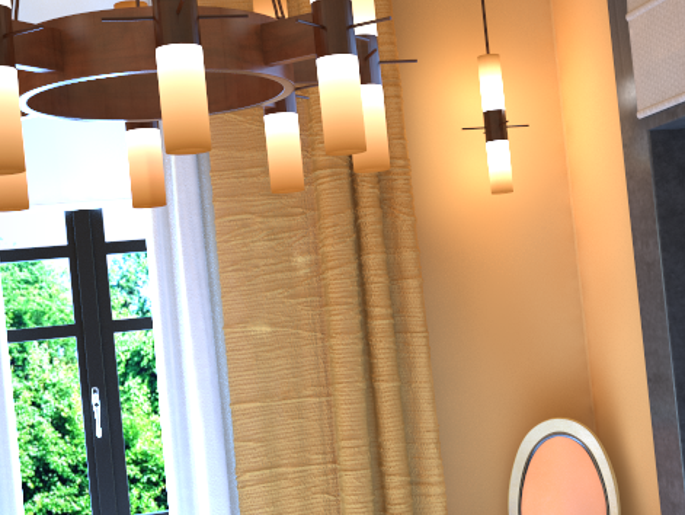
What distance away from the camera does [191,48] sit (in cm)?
247

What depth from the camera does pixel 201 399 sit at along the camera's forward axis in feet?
15.3

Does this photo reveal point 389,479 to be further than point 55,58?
Yes

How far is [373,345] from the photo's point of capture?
4785mm

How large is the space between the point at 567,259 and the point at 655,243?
78 centimetres

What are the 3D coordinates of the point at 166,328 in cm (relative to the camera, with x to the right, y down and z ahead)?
(-63, 25, 472)

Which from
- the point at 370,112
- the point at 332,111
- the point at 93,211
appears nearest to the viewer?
the point at 332,111

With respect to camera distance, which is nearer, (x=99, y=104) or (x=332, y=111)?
(x=332, y=111)

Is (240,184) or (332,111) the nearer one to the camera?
(332,111)

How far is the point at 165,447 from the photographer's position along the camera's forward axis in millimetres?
4733

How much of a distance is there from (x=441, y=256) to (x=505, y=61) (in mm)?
841

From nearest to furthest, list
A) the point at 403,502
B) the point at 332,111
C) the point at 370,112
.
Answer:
the point at 332,111 → the point at 370,112 → the point at 403,502

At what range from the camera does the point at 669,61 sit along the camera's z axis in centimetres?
419

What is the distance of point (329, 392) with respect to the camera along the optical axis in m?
4.79

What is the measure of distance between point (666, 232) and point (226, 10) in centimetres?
220

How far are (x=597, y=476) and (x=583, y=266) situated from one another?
85 centimetres

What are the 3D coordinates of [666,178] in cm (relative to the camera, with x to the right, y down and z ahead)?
(113, -28, 442)

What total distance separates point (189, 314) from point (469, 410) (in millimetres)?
1170

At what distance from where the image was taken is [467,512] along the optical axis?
5.02 m

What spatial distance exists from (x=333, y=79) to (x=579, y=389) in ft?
9.24

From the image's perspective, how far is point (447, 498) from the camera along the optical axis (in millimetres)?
5001

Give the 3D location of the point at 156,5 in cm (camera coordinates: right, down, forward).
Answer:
(-35, -47, 248)

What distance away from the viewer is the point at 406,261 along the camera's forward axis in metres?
4.83
